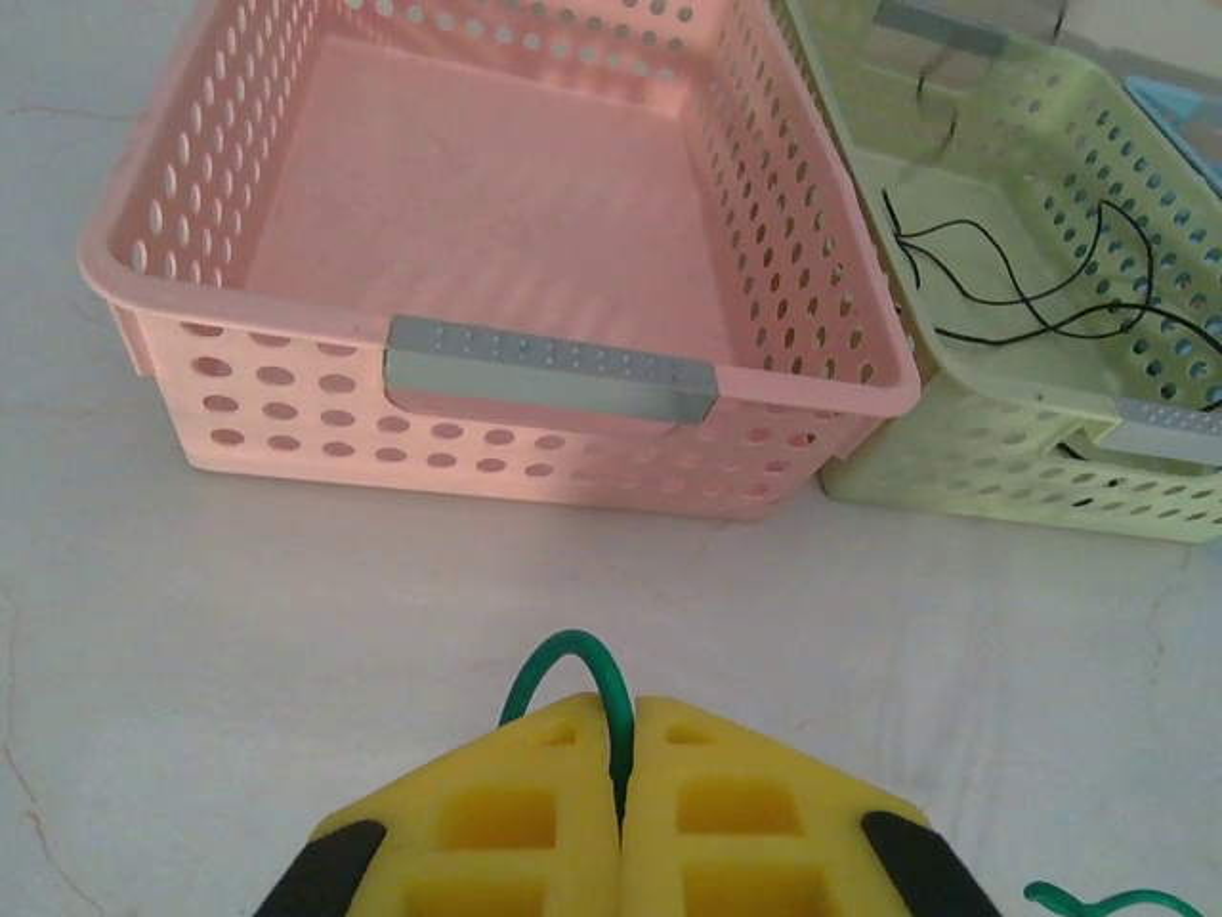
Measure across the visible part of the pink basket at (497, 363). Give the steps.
True size ~ 21.4 cm
Edges: (81, 258), (875, 258)
Apparent size = 875 - 81 = 794 px
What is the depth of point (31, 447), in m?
0.214
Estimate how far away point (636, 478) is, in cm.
23.7
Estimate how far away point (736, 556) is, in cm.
26.0
